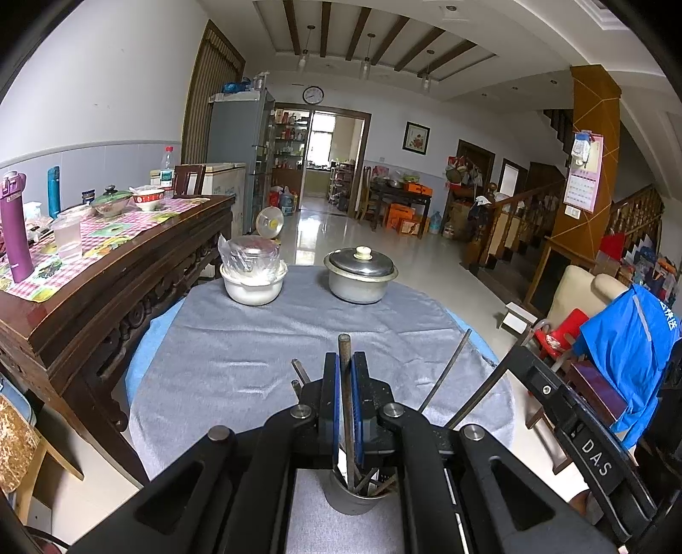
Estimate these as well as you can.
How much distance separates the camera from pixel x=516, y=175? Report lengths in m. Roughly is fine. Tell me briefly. From where the picture was taken, pixel x=516, y=175 is about 4.6 m away.
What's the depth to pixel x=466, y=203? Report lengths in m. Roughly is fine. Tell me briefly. From the lens, pixel x=466, y=203 is about 4.6 m away.
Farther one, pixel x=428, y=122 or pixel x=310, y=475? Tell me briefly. Measured from the camera, the farther of pixel x=428, y=122 and pixel x=310, y=475 is pixel x=428, y=122.
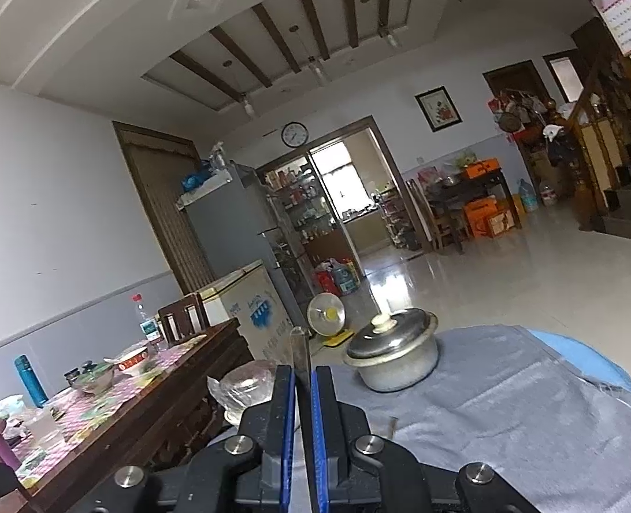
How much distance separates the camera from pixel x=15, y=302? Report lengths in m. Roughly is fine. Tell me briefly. From where the picture was taken, pixel x=15, y=302 is about 1.2 m away.
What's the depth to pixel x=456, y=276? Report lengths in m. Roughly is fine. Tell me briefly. From the lens, pixel x=456, y=276 is about 3.2 m away.
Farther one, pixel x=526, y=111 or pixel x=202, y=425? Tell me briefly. Measured from the camera, the farther of pixel x=526, y=111 and pixel x=202, y=425 is pixel x=526, y=111.
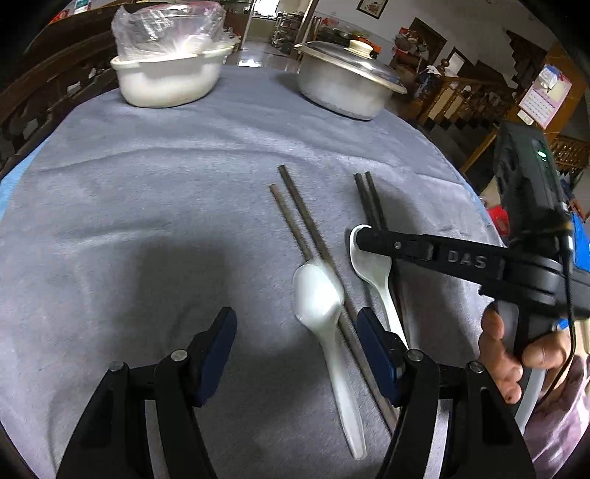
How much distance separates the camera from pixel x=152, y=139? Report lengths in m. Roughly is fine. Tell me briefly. From where the picture was taken, pixel x=152, y=139 is about 0.2 m away.
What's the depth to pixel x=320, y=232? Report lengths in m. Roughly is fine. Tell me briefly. From the lens, pixel x=320, y=232 is about 0.2 m away.
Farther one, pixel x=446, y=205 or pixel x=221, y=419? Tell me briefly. Measured from the camera, the farther of pixel x=446, y=205 and pixel x=221, y=419 is pixel x=446, y=205.
